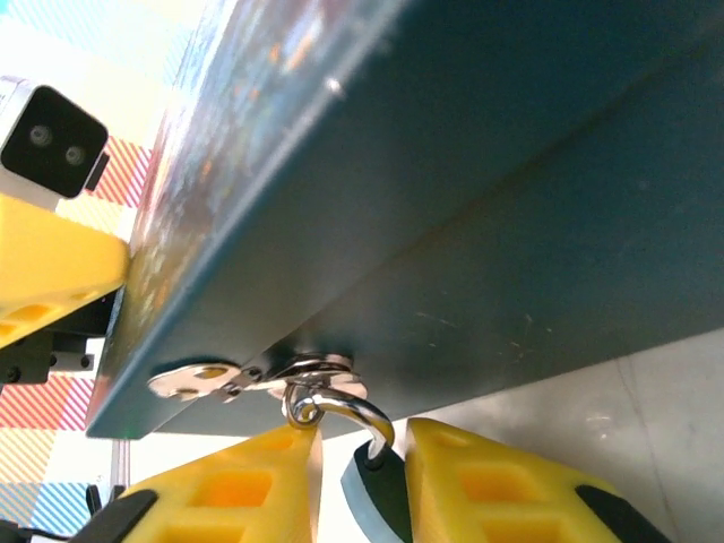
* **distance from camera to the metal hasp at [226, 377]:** 0.083 metres
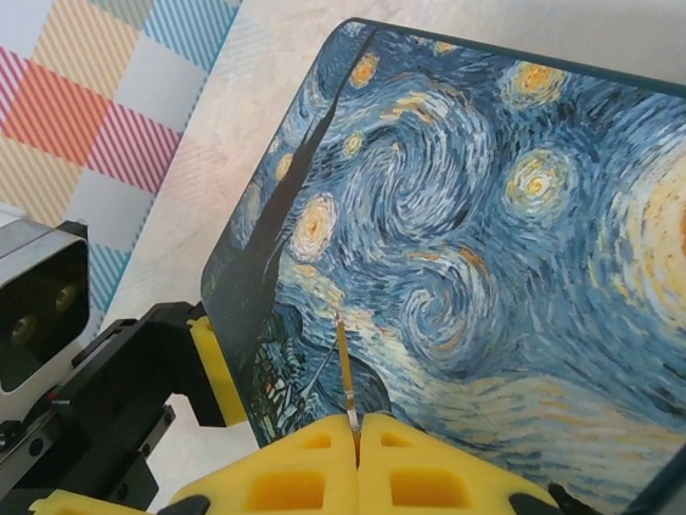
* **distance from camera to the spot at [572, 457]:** 0.078 metres
